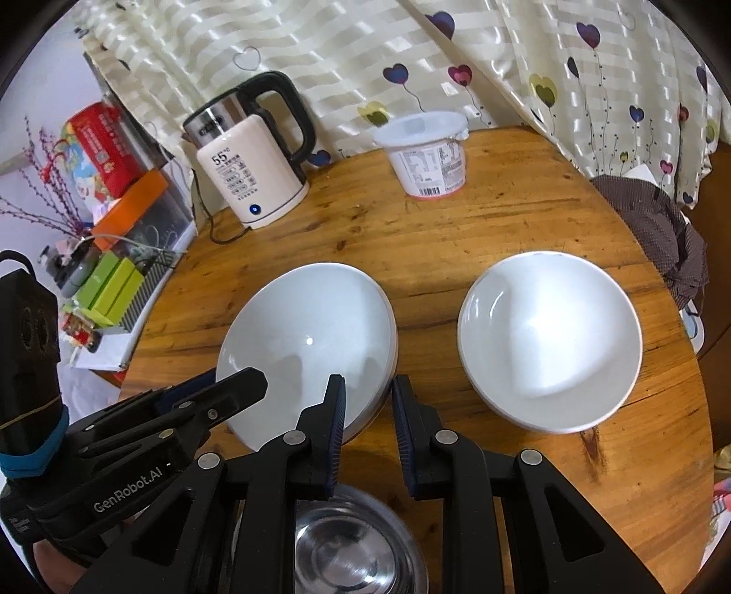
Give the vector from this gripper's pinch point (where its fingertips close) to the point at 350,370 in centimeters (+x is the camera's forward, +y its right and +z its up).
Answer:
(3.5, -0.9, 0.1)

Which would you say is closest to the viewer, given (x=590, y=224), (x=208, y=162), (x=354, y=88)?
(x=590, y=224)

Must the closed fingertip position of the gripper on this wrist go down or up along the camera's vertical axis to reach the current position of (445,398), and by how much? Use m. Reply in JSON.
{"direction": "down", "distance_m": 0.025}

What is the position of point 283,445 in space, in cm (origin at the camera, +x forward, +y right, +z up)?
(7.4, -2.4, -4.0)

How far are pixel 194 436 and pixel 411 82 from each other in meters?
0.598

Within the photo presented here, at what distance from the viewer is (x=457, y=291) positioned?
0.234m

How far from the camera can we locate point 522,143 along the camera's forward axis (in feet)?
1.145

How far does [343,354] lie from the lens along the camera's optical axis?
6.69 inches

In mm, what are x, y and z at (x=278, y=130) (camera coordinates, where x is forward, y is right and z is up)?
(381, -143, 297)

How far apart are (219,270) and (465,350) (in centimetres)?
41.4

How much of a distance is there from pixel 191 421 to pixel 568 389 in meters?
0.202

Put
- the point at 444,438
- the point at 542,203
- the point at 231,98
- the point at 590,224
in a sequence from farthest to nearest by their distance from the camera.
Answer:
the point at 231,98, the point at 542,203, the point at 590,224, the point at 444,438

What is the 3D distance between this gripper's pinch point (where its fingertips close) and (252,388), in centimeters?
6.1

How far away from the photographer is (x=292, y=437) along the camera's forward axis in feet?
0.255

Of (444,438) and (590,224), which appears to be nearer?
(444,438)

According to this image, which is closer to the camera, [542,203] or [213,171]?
[542,203]

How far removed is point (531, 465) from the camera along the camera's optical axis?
0.197ft

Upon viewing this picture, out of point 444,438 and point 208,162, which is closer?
point 444,438

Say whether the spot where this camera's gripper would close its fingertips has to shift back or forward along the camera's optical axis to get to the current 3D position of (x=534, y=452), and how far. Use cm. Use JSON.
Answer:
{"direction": "back", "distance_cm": 6.5}

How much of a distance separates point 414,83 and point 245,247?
44.1 centimetres

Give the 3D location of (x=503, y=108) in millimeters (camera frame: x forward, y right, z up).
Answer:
(404, 278, 403)

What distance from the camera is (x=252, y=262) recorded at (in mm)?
386

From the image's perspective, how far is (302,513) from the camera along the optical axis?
5.83 inches

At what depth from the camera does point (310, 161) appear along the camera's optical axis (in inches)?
20.15

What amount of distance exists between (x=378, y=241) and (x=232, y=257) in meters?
0.260

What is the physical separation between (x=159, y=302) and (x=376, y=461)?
1.719 ft

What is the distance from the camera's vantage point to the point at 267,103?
1.175 ft
